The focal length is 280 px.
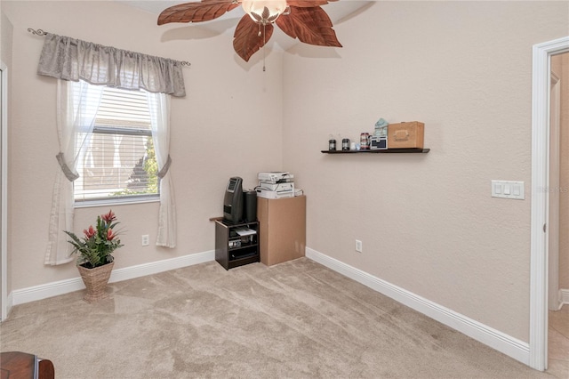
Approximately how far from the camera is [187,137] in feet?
10.8

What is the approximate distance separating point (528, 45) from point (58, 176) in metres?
3.82

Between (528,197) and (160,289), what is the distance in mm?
3130

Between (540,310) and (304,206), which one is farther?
(304,206)

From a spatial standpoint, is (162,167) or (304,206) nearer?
(162,167)

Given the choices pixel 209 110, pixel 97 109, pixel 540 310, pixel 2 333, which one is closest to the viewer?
pixel 540 310

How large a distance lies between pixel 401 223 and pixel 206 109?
101 inches

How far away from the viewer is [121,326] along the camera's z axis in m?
2.15

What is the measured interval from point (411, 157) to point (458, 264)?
937mm

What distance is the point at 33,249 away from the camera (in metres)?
2.55

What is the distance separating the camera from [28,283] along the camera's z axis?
8.33 ft

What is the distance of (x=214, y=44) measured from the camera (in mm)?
3453

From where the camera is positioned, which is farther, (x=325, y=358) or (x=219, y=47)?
(x=219, y=47)

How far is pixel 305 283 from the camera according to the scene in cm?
295

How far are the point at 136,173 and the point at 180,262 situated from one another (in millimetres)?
1155

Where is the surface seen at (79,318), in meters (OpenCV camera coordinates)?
(-1.68, 1.05, 2.28)

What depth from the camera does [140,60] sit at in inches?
115

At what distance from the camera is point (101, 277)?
2545 mm

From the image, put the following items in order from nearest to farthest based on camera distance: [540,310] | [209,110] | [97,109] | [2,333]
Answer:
[540,310] → [2,333] → [97,109] → [209,110]

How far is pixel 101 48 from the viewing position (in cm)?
272

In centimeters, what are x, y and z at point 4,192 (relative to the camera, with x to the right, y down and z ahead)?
(-223, 2, 221)

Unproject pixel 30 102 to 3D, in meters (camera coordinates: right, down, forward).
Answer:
(-2.25, -0.77, 2.47)

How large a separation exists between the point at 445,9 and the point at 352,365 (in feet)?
8.78
